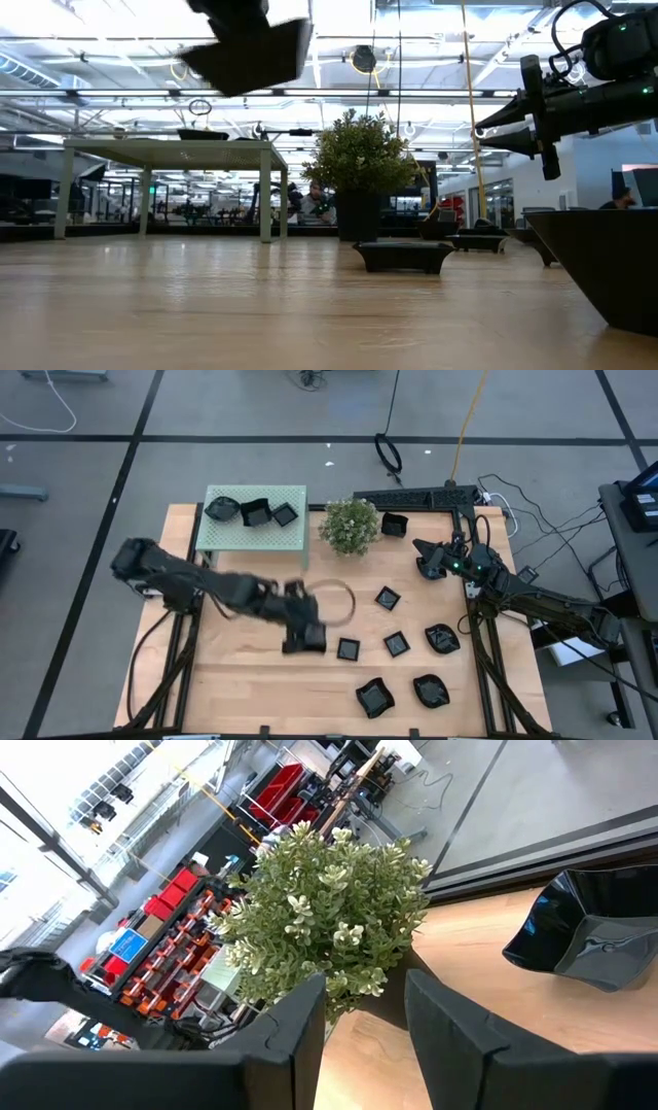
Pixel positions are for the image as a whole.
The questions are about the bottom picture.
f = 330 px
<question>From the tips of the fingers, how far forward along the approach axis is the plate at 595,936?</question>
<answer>133 millimeters</answer>
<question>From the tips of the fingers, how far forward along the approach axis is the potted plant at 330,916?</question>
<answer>137 millimeters</answer>
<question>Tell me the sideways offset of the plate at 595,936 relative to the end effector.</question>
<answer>Right: 188 millimeters</answer>
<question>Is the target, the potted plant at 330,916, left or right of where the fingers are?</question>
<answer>Left</answer>
